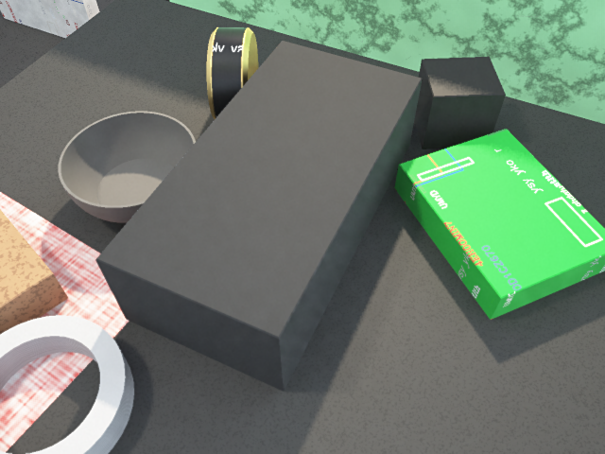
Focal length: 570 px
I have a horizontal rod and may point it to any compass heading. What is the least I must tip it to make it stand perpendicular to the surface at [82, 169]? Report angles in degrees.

30°.

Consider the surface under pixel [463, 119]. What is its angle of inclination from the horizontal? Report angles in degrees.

90°.

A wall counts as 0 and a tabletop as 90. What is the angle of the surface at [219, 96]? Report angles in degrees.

15°.

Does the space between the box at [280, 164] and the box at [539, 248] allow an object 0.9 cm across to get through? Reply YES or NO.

NO.

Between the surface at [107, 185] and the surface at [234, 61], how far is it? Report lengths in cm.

15.1 cm.

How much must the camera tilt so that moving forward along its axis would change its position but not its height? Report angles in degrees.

52°.

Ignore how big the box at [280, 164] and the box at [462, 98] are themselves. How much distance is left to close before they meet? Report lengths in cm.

1.1 cm.

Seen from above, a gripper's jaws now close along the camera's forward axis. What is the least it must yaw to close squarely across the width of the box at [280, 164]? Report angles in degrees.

65°.

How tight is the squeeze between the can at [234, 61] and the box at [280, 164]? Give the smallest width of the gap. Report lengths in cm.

0.6 cm.

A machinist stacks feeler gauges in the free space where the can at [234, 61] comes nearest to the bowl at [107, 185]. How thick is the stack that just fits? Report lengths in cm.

3.2 cm.

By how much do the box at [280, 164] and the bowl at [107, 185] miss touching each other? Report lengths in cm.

0.8 cm.

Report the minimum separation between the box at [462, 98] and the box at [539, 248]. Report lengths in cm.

1.0 cm.

